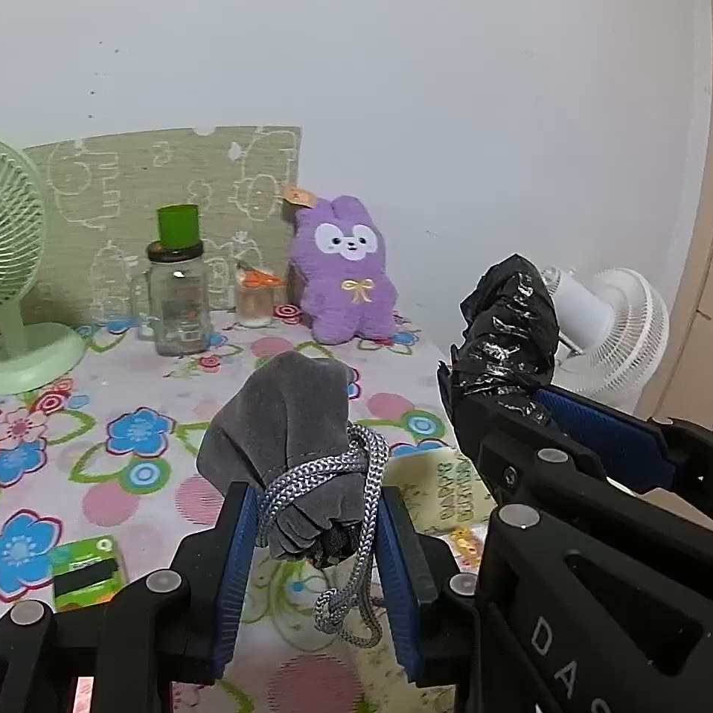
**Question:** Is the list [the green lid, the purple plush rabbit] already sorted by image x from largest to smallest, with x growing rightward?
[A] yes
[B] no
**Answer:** B

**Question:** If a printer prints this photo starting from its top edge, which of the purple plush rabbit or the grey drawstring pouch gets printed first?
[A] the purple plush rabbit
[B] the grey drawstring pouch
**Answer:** A

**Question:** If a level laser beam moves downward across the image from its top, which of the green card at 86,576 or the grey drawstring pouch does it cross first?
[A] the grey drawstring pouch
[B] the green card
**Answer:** A

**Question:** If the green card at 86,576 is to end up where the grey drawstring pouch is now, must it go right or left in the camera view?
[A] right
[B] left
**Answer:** A

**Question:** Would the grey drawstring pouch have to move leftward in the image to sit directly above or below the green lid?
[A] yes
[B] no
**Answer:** A

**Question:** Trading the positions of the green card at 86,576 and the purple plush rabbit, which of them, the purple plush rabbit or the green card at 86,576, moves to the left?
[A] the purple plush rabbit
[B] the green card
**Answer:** A

